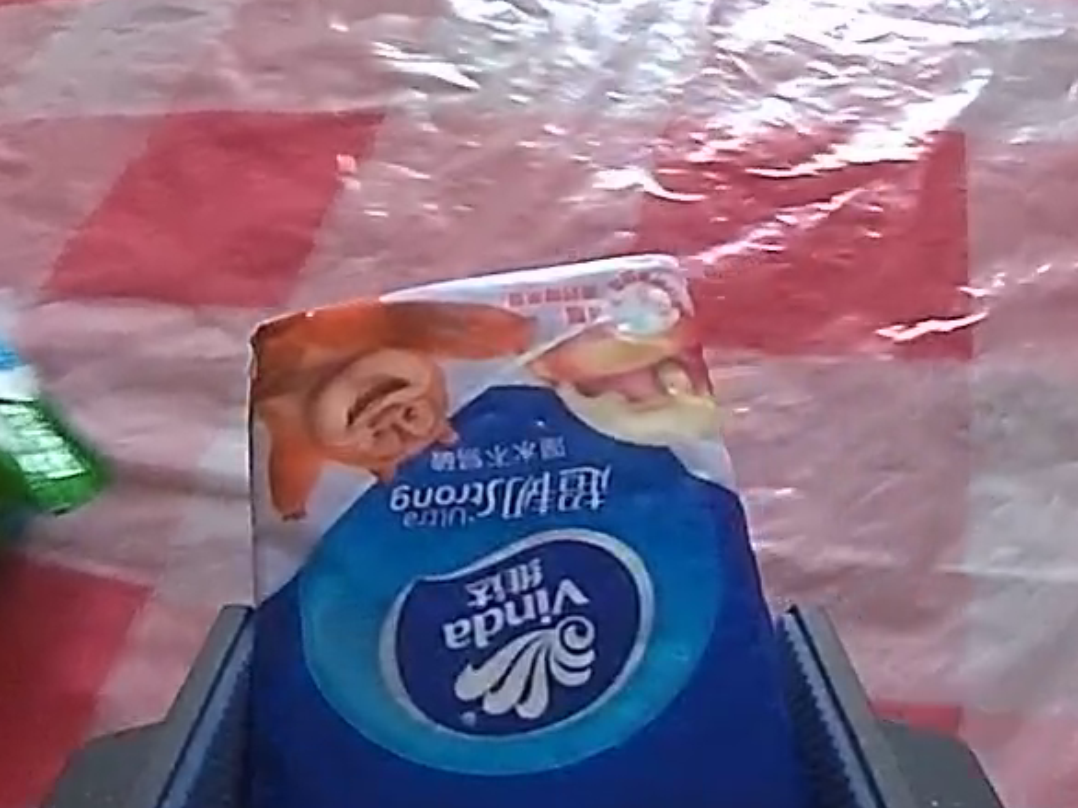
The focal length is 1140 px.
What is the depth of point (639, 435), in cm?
11.4
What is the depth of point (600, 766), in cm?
9.4
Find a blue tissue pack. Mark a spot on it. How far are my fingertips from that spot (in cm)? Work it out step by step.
Where the fingertips would meet: pixel (547, 659), depth ~ 12.9 cm
Blue tissue pack: pixel (521, 727), depth ~ 9.7 cm
Forward = object depth - fingertip depth = 9.7 - 12.9 = -3.2 cm
Right of the fingertips ~ -0.3 cm
Down from the fingertips ~ -0.3 cm
Total distance = sqrt(forward**2 + right**2 + down**2) = sqrt((-3.2)**2 + (-0.3)**2 + (-0.3)**2) = 3.2 cm
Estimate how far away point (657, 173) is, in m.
0.202
